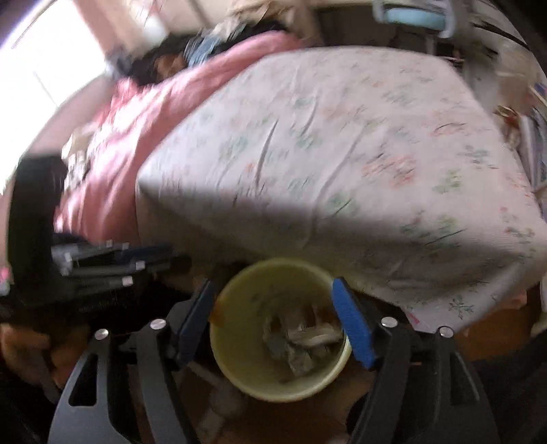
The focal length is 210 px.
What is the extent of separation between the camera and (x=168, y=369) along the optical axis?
0.055 meters

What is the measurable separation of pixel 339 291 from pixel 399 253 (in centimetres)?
5.9

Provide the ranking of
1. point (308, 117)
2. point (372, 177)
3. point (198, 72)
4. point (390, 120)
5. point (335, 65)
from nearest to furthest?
1. point (372, 177)
2. point (390, 120)
3. point (308, 117)
4. point (335, 65)
5. point (198, 72)

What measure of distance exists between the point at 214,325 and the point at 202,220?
0.641ft

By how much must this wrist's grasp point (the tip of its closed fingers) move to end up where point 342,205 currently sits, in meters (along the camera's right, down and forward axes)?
(0.048, -0.053, 0.014)

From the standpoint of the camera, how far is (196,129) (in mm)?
309

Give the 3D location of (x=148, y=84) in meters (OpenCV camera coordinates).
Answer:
(-0.758, -0.877, 0.880)

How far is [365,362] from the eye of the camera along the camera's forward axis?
6.8cm

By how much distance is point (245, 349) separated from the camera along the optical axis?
1.290ft

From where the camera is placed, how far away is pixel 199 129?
30.3cm

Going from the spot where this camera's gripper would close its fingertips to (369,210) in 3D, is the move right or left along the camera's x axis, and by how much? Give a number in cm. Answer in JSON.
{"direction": "right", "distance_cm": 6.4}

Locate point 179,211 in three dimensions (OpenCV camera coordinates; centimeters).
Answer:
(-11.3, -2.2, 23.7)

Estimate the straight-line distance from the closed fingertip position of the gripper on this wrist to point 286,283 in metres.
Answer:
0.256

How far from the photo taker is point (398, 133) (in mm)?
164

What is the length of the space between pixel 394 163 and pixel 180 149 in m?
0.288

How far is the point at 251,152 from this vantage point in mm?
216

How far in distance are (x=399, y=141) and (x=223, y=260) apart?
411 millimetres

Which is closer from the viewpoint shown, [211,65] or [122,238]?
[122,238]

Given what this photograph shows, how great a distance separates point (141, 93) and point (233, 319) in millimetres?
1245

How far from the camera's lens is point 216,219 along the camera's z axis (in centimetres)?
21.9

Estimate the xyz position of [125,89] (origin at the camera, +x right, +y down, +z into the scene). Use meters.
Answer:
(-0.929, -0.877, 0.847)

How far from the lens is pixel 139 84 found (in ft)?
2.830

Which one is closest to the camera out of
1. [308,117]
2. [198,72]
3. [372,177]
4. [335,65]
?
[372,177]

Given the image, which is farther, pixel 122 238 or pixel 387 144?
pixel 122 238

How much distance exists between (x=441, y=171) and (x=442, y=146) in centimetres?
3.9

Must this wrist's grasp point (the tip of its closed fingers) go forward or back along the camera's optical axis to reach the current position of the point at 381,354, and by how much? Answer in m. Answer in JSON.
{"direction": "back", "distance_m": 0.065}

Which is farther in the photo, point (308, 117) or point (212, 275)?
point (212, 275)
